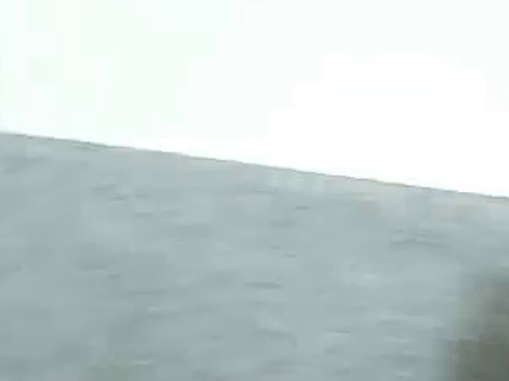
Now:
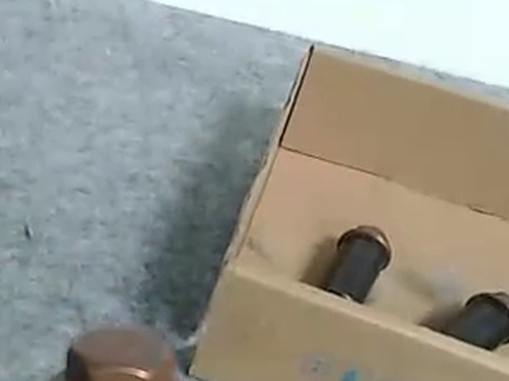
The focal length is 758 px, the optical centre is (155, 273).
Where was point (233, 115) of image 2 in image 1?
[490, 287]
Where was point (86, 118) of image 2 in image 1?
[338, 300]
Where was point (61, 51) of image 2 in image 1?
[306, 237]
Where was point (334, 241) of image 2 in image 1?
out of view
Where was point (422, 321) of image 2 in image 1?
out of view
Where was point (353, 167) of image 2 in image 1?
out of view
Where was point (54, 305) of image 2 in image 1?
out of view
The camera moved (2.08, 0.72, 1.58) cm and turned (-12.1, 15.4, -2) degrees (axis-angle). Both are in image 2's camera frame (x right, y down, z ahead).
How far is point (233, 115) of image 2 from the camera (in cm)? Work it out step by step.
In image 1: (490, 287)
Lens distortion: small
Without the rotation = (490, 287) rotated by (12.1, -15.4, 2) degrees = (272, 137)
Parallax in x = 272 - 233 = 39 px
Pixels from centre = 272 - 155 = 117 px
Depth = (focal length * move right - pixels from centre * move ahead) / parallax = (758 * 2.08 - 117 * 1.58) / 39 = (1576.64 - 184.86) / 39 = 1391.78 / 39 = 35.7 cm
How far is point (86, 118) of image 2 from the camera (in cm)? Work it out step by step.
In image 1: (338, 300)
Lens distortion: small
Without the rotation = (338, 300) rotated by (12.1, -15.4, 2) degrees = (133, 142)
Parallax in x = 133 - 86 = 47 px
Pixels from centre = 133 - 155 = -22 px
Depth = (focal length * move right - pixels from centre * move ahead) / parallax = (758 * 2.08 - (-22) * 1.58) / 47 = (1576.64 - (-34.76)) / 47 = 1611.4 / 47 = 34.3 cm
